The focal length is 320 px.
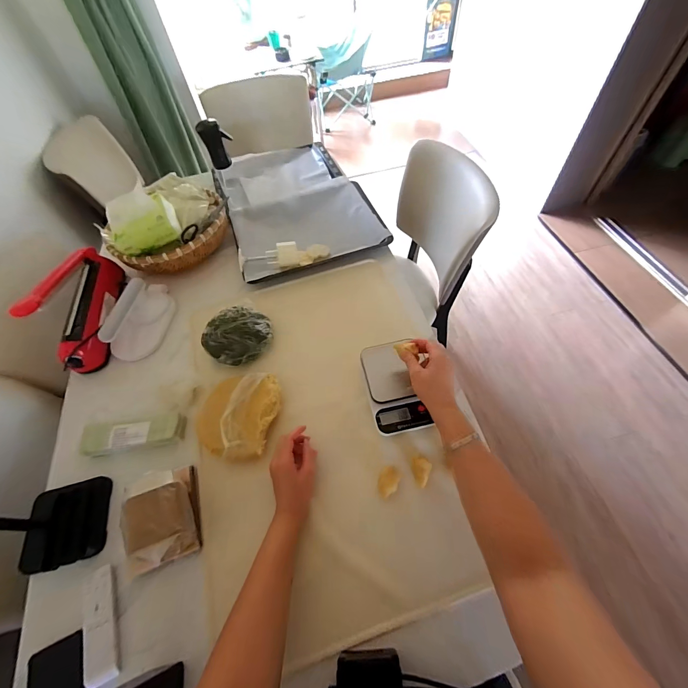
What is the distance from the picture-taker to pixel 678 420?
1235mm

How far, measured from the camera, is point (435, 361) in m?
0.506

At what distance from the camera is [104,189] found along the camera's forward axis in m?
1.259

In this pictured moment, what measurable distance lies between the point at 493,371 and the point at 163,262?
1321mm

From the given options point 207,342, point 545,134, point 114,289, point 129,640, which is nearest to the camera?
point 129,640

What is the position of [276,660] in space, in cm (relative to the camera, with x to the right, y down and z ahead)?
(-7.7, 36.1, 36.6)

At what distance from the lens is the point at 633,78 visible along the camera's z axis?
1.461 metres

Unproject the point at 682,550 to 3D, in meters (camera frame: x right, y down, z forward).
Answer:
(1.084, 0.662, 1.026)

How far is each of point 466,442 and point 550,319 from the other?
4.282 ft

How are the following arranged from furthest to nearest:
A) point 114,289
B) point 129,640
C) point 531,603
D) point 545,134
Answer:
point 545,134
point 114,289
point 129,640
point 531,603

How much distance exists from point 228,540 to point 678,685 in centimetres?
126.3

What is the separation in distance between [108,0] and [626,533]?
261.0 centimetres

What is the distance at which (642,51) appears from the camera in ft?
4.572

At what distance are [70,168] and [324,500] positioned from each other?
147.1 centimetres

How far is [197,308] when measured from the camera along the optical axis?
0.762m

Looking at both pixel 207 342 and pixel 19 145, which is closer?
pixel 207 342

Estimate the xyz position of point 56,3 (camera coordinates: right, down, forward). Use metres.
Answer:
(-1.064, -1.258, 1.185)

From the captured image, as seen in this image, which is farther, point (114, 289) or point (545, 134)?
point (545, 134)

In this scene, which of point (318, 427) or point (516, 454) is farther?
point (516, 454)

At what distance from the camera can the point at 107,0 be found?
1161 mm

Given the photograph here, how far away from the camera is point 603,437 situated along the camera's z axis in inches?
48.73

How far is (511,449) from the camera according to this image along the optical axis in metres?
1.243

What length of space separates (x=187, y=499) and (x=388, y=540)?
325mm
